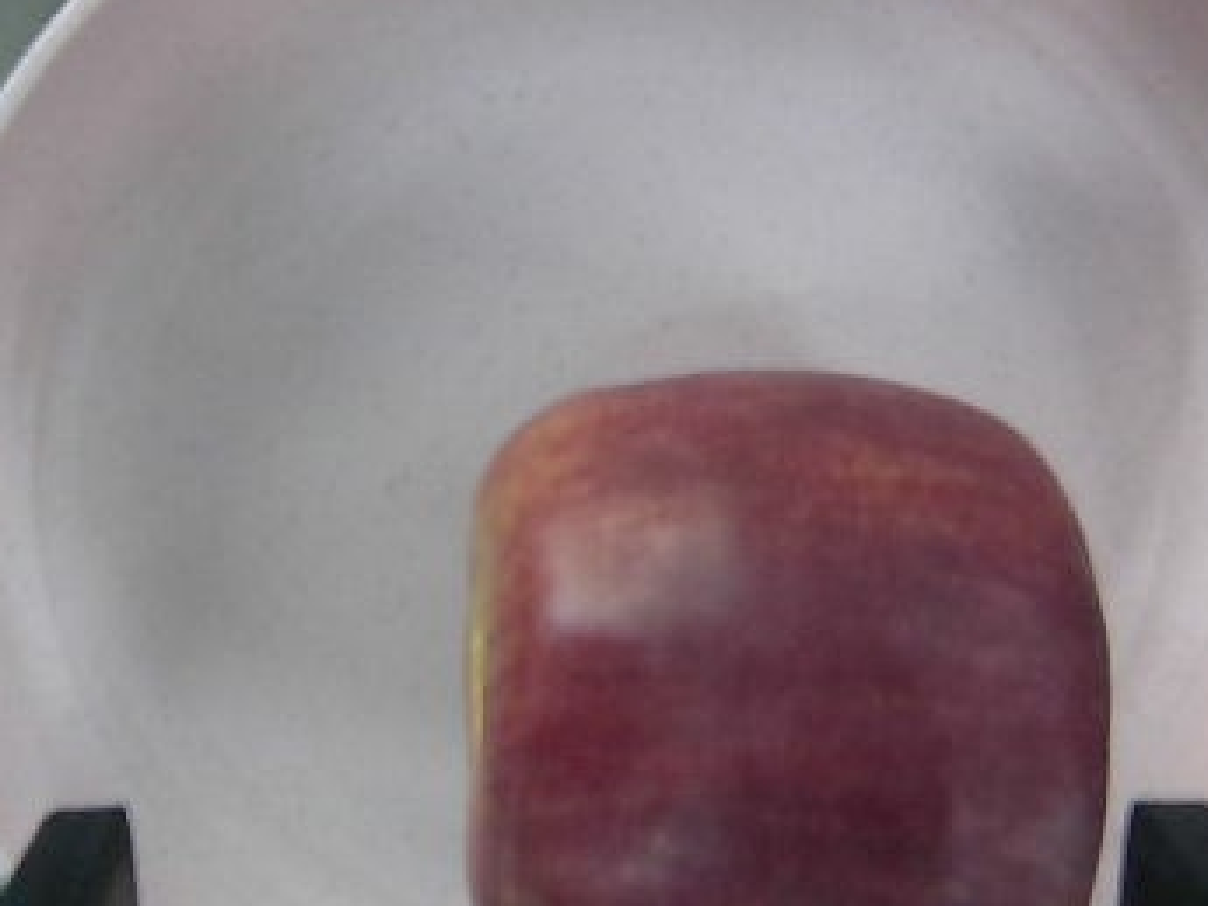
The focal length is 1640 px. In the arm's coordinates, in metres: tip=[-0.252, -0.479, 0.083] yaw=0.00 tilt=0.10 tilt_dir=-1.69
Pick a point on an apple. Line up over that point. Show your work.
Apple: pixel (793, 634)
Spot straight below the gripper: (622, 852)
Gap right in the image ≈ 0.016 m
Gap up in the image ≈ 0.022 m
Image right, in the arm's axes = (cos(yaw), sin(yaw)) = (cos(0.00), sin(0.00)) = (1.000, 0.000)
Image up, in the arm's axes = (-sin(yaw), cos(yaw)) = (0.000, 1.000)
Move = gap right * image right + gap up * image up = 0.016 * (1.000, 0.000) + 0.022 * (0.000, 1.000) = (0.016, 0.022) m
Goal = tip + move = (-0.252, -0.479) + (0.016, 0.022) = (-0.236, -0.457) m
Distance to move = sqrt(0.016^2 + 0.022^2) = 0.027 m
Lined up before moving (within 0.02 m)? 0.027 >= 0.02, so no
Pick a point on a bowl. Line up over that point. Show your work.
Bowl: pixel (628, 50)
Spot straight below the gripper: (622, 852)
Gap right in the image ≈ 0.003 m
Gap up in the image ≈ 0.072 m
Image right, in the arm's axes = (cos(yaw), sin(yaw)) = (cos(0.00), sin(0.00)) = (1.000, 0.000)
Image up, in the arm's axes = (-sin(yaw), cos(yaw)) = (0.000, 1.000)
Move = gap right * image right + gap up * image up = 0.003 * (1.000, 0.000) + 0.072 * (0.000, 1.000) = (0.003, 0.072) m
Goal = tip + move = (-0.252, -0.479) + (0.003, 0.072) = (-0.249, -0.407) m
Distance to move = sqrt(0.003^2 + 0.072^2) = 0.072 m
Lined up before moving (within 0.02 m)? 0.072 >= 0.02, so no
